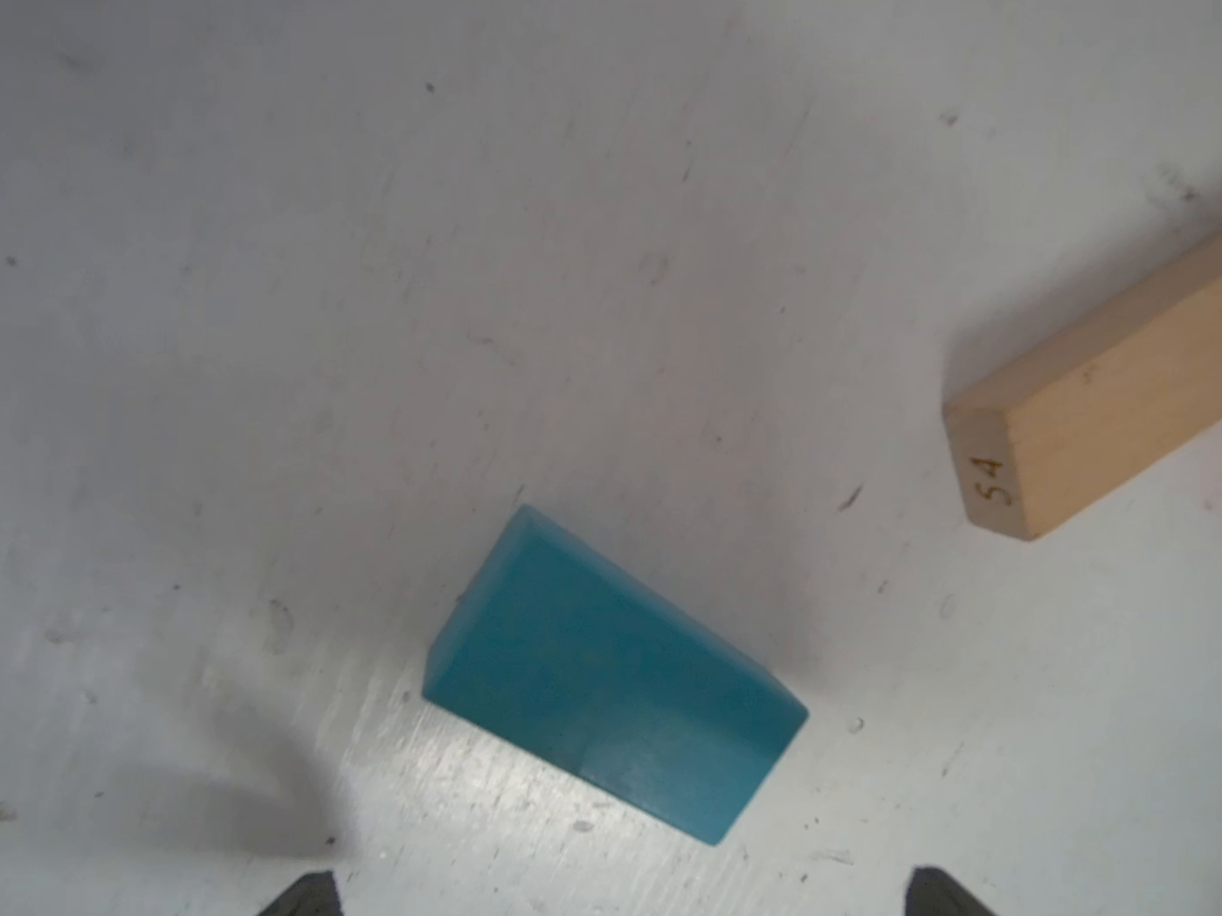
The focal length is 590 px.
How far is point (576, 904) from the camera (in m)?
0.123
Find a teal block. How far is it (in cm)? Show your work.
Pixel: (568, 661)
Opposite edges: (560, 766), (669, 603)
Size in the image = √((669 - 560)² + (766 - 603)²) = 196 px
Actual size ≈ 3.1 cm
Distance from the camera = focal length × actual size / size in the image = 590 × 3.1 / 196 = 9.3 cm
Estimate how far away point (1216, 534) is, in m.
0.139
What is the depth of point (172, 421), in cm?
8.3
